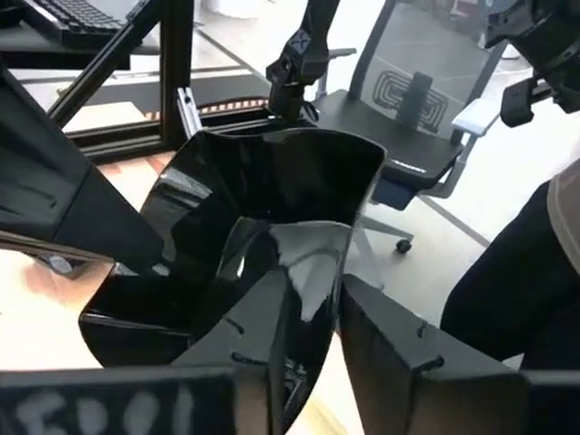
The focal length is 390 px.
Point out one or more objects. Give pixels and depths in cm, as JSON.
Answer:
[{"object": "square plate", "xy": [253, 230], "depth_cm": 16.3}]

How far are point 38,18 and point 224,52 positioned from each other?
9.479ft

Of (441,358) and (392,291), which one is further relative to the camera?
(392,291)

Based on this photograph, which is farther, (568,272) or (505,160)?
(505,160)

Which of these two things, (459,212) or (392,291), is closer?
(392,291)

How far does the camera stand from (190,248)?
0.156 meters

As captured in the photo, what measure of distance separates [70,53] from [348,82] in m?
1.188

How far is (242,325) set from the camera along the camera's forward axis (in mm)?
72

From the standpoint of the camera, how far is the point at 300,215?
157 mm

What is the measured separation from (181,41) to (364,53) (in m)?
1.212

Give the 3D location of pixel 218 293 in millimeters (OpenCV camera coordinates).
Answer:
(-28, 29, 150)

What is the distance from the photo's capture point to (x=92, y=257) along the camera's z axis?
0.431 feet

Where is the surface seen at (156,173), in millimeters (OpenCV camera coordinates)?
(-201, -66, 585)

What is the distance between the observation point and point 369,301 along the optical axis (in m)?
0.086

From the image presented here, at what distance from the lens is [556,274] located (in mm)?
715

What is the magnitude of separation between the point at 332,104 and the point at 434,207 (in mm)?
1028

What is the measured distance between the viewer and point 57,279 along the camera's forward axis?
409 millimetres

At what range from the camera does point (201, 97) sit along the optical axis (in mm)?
2679
